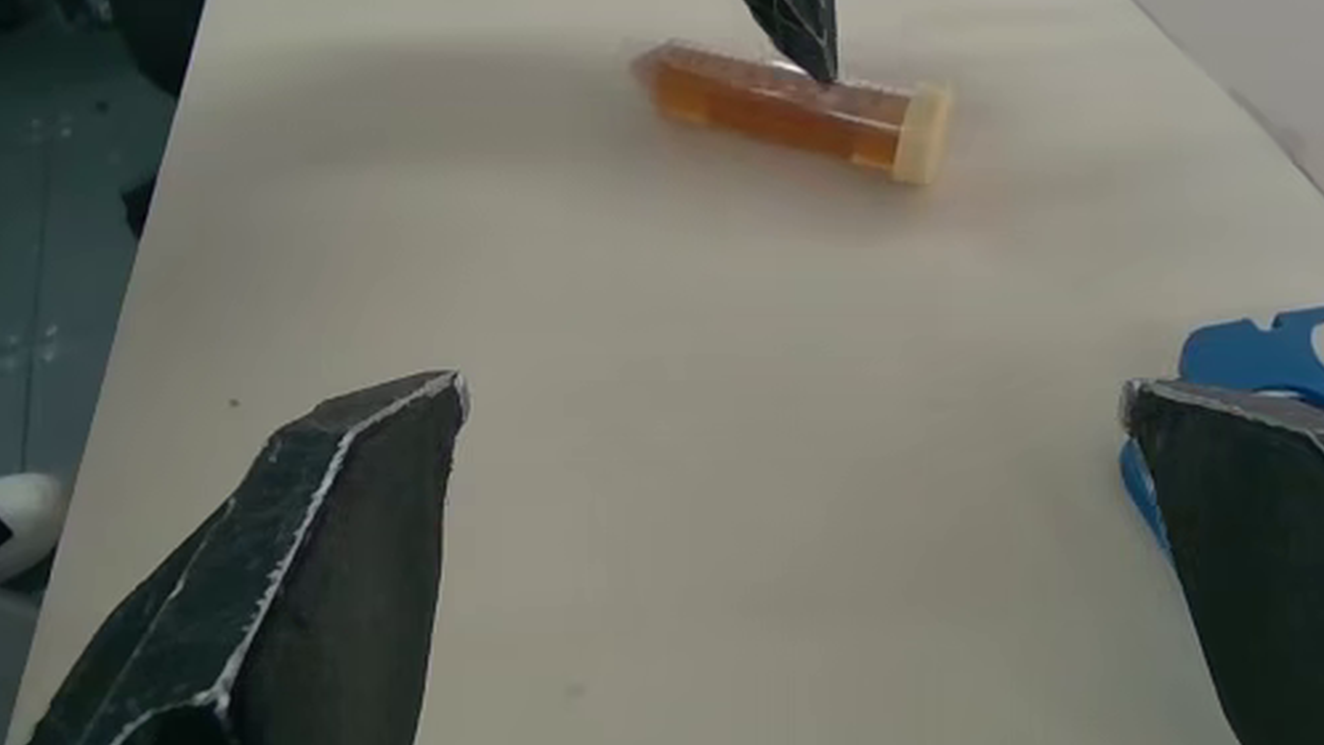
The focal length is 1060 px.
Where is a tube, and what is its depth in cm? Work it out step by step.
Pixel: (785, 102)
Edge pixels: (646, 88), (942, 140)
Apparent size = sqrt((942 - 646)**2 + (140 - 88)**2) = 301 px
Real size ~ 10.3 cm
Distance = focal length * real size / apparent size = 1060 * 10.3 / 301 = 36.3 cm
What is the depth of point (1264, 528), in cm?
7.9
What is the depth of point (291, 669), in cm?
6.2
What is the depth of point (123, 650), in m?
0.059
